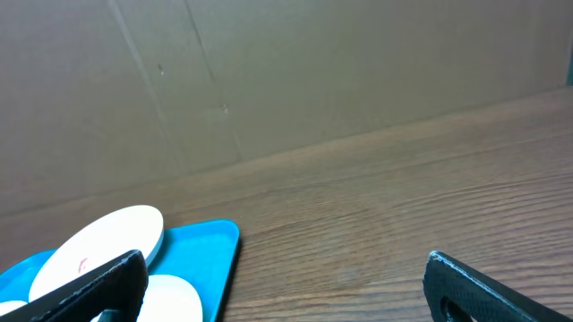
[INFO] distance, fingertips to the teal tray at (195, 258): 34 cm
